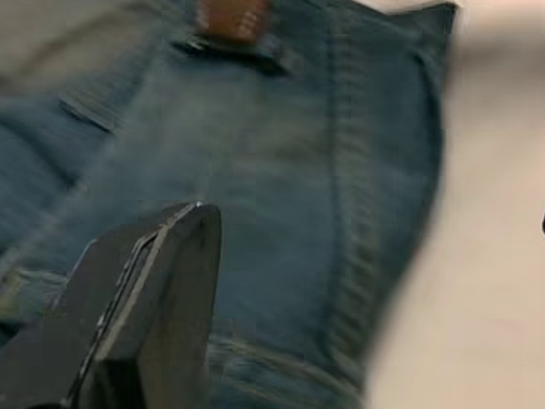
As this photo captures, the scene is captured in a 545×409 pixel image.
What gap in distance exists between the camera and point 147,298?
0.07 meters

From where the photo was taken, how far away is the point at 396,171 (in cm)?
22.6

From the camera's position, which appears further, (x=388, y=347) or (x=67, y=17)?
(x=67, y=17)

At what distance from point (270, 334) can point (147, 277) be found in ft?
0.38

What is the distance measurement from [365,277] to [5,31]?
19.2 centimetres

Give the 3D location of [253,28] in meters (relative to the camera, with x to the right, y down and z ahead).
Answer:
(-0.008, -0.076, 0.254)

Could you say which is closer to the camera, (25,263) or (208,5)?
(25,263)

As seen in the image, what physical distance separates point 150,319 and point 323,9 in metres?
0.25

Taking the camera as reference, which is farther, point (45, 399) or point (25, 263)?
point (25, 263)

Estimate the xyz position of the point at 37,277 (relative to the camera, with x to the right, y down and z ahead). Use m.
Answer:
(-0.069, 0.022, 0.181)

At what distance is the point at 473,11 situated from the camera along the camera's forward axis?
0.30 meters

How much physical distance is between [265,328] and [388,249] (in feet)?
0.17

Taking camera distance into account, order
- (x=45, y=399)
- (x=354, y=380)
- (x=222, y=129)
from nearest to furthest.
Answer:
(x=45, y=399) → (x=354, y=380) → (x=222, y=129)

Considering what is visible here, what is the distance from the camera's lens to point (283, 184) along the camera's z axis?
218 millimetres

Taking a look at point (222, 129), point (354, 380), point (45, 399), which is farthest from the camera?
point (222, 129)

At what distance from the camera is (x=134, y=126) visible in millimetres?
230

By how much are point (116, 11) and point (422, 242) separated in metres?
0.18

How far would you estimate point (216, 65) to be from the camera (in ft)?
0.84

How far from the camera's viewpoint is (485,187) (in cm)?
21.9

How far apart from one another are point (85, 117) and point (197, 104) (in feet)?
0.14

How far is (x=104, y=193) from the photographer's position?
0.674 ft

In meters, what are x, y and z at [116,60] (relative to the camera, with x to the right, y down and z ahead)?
(-0.068, -0.063, 0.263)

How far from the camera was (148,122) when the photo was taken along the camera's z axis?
232mm
